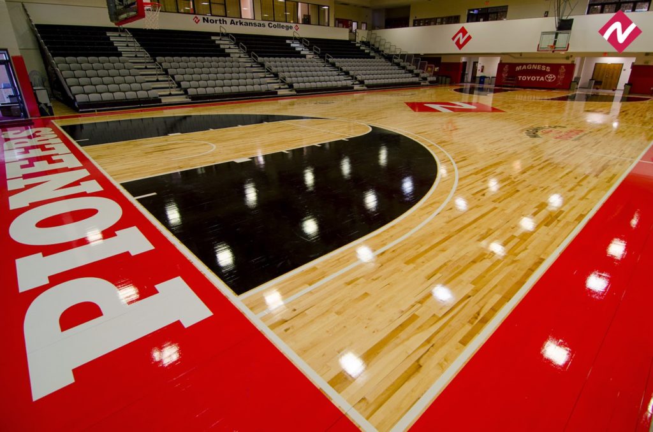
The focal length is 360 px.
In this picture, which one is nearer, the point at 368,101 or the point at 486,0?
the point at 368,101

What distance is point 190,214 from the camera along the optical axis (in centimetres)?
339

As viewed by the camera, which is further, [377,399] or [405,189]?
[405,189]

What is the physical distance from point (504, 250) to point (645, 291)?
86 centimetres

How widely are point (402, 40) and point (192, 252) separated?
21.6 metres

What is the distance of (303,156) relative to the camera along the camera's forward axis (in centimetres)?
535

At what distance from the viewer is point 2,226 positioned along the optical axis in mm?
3162

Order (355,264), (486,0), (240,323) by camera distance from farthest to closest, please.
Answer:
(486,0) > (355,264) > (240,323)

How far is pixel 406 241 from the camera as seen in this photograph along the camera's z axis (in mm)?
2908

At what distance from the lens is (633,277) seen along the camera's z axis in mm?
2498

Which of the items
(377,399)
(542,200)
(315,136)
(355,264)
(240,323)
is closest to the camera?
(377,399)

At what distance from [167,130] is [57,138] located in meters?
1.86

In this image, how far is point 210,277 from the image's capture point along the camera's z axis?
7.86 feet

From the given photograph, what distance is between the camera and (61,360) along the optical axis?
5.76ft

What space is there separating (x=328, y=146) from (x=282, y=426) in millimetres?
4948

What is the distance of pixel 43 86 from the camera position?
426 inches

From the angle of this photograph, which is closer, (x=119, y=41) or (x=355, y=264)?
(x=355, y=264)

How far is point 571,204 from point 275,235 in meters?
3.02

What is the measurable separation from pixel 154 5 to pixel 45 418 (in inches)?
414

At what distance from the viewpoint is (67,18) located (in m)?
12.1

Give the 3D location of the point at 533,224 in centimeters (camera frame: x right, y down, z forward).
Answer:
(185, 8, 321)

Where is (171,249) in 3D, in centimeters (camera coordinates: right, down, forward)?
(-119, 26, 275)

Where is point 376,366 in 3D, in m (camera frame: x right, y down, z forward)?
(0.24, 0.72, 1.73)
